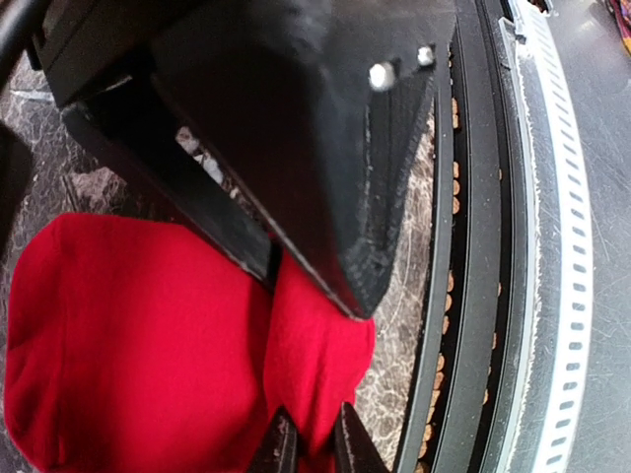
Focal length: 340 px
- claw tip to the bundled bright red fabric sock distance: 50 millimetres
